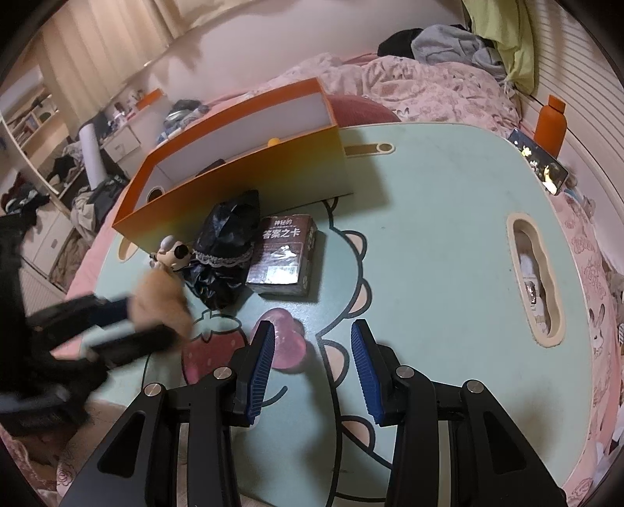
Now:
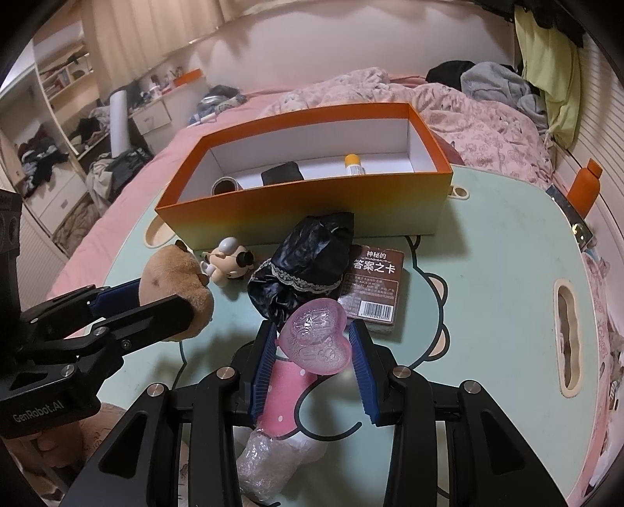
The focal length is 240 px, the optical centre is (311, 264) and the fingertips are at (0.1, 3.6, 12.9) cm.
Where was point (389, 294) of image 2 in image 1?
[293, 255]
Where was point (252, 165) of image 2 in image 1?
[196, 170]
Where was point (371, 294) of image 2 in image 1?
[278, 259]
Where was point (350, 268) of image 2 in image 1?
[257, 239]
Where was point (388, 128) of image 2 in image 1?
[304, 106]
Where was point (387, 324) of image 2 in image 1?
[292, 284]
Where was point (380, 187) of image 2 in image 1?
[270, 161]
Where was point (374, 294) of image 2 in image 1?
[280, 258]
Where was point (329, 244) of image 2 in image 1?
[229, 220]
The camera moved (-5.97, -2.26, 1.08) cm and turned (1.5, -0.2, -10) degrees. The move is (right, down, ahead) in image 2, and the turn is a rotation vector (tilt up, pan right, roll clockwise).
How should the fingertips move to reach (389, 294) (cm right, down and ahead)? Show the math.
Same point in image 1: (293, 255)
Lens distortion: small
Corrected for the turn = (293, 255) rotated by (-1.5, 0.2, 10) degrees = (295, 258)
Disparity in x = 295 - 389 = -94 px
Pixels from centre = 295 - 311 = -16 px
Depth = (focal length * move right - pixels from centre * move ahead) / disparity = (240 * (-5.97) - (-16) * 1.08) / (-94) = (-1432.8 - (-17.28)) / (-94) = -1415.52 / (-94) = 15.1 cm
Right of the camera = (x - centre x) * depth / focal length = (389 - 311) * 15.1 / 240 = 4.9 cm
Down from the camera = (y - centre y) * depth / focal length = (294 - 264) * 15.1 / 240 = 1.9 cm
From the fingertips = (right, down, depth) - fingertips = (4.9, 1.9, 15.1) - (0.1, 3.6, 12.9) = (4.8, -1.7, 2.2) cm
Between the fingers? no
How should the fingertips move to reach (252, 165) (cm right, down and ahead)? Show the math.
Same point in image 1: (196, 170)
Lens distortion: too large to triangulate
Depth by eye ≈ 27.8 cm
Right of the camera ≈ -7.4 cm
Down from the camera ≈ -12.5 cm
From the fingertips = (right, down, depth) - fingertips = (-7.4, -12.5, 27.8) - (0.1, 3.6, 12.9) = (-7.5, -16.1, 14.9) cm
Between the fingers? no
